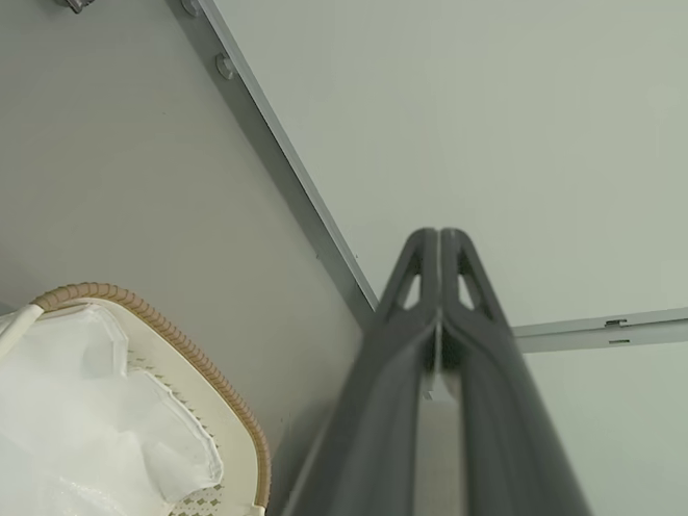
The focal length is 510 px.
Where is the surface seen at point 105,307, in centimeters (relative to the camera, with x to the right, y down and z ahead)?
(-17.8, 3.6, 41.8)

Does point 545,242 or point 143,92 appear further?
point 545,242

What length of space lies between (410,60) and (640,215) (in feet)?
1.274

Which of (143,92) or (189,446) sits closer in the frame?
(189,446)

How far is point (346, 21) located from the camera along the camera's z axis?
61.0 cm

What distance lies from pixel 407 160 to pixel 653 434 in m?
0.777

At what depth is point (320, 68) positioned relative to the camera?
2.168 ft

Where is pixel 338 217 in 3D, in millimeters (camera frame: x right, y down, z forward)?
(-5, -66, 825)

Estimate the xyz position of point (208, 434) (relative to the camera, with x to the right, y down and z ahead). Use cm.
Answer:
(-12.8, 17.0, 53.3)

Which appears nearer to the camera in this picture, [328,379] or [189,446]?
[189,446]

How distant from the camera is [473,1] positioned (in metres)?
0.547

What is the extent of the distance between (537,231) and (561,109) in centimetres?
20.1

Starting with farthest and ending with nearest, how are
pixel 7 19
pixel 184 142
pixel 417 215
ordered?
pixel 417 215, pixel 184 142, pixel 7 19

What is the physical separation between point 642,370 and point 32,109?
972 mm

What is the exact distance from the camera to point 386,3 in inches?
22.80

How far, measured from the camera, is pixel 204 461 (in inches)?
21.14

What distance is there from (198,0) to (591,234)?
0.631 meters

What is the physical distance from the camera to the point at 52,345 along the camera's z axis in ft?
1.412

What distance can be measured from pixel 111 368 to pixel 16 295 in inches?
4.49

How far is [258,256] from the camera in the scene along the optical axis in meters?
0.786

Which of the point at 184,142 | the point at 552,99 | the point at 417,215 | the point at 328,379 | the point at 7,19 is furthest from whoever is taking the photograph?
the point at 328,379

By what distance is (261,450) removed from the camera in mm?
524

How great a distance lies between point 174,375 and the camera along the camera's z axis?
0.484 metres
